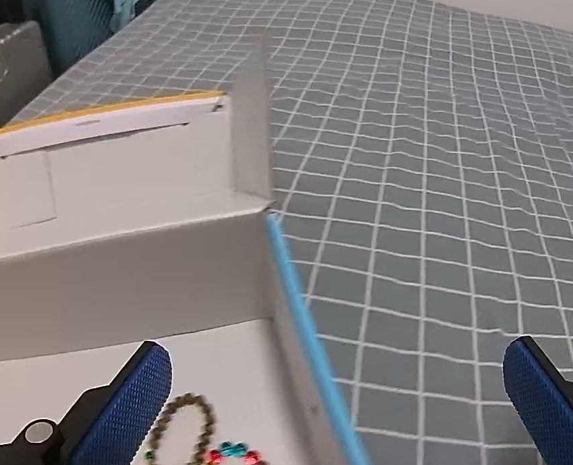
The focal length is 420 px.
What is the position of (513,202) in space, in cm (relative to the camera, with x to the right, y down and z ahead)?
(27.9, -3.8, 45.8)

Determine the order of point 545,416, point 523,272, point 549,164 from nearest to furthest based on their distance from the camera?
point 545,416 → point 523,272 → point 549,164

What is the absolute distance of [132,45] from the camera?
797mm

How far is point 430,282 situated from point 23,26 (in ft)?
2.832

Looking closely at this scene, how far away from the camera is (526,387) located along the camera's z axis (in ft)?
0.293

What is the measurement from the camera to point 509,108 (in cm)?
63.9

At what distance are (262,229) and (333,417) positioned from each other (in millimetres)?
132

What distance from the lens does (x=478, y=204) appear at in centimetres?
45.1

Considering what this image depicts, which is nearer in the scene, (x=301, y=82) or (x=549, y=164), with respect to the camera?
(x=549, y=164)

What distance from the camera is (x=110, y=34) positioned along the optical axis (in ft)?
2.896

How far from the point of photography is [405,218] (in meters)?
0.432

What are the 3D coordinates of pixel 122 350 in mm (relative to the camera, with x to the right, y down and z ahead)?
(-136, 95, 312)

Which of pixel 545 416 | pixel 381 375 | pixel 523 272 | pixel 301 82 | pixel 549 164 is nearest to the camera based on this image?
pixel 545 416

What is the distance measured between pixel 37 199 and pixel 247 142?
272 mm

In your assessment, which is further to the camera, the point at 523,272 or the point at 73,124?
the point at 73,124

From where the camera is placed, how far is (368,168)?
1.645ft

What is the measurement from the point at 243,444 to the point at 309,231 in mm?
223

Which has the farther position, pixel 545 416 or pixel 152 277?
pixel 152 277

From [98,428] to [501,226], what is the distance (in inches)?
17.80

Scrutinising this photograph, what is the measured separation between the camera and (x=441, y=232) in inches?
16.36

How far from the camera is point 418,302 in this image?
34.8cm

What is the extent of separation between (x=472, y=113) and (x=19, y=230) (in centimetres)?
68.0

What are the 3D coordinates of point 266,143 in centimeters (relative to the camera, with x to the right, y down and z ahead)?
(-1.3, -5.6, 25.6)
